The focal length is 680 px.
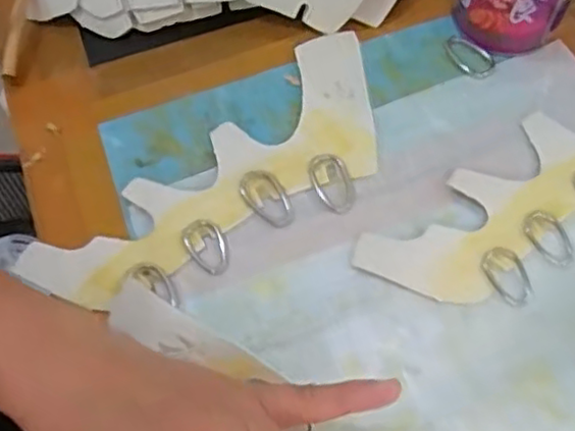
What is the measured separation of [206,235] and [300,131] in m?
0.08

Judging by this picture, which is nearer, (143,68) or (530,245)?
(530,245)

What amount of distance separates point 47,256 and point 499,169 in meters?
0.24

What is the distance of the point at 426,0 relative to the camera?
1.399 ft

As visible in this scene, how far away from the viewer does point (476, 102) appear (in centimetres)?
38.8

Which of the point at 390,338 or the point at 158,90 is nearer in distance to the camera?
the point at 390,338

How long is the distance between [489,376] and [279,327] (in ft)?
0.33

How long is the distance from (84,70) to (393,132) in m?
0.19

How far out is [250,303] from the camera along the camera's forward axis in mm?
338

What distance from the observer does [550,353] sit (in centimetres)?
32.1

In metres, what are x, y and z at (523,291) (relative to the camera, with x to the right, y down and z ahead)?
(0.115, 0.037, 0.335)

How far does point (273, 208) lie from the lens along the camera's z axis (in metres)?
0.36

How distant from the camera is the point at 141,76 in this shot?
0.41 metres

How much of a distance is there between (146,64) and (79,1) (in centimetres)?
5.8

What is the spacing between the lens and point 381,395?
0.841 feet

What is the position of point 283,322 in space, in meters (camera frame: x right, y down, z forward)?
(-0.002, 0.051, 0.331)

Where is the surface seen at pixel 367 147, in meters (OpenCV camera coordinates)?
(0.044, -0.038, 0.373)

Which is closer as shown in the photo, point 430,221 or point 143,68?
point 430,221

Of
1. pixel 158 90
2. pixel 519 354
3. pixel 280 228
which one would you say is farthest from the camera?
pixel 158 90

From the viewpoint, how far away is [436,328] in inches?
13.00

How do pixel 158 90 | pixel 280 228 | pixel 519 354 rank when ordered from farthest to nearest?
pixel 158 90 > pixel 280 228 > pixel 519 354

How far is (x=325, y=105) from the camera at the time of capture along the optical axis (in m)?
0.39

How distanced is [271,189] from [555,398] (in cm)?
17.0
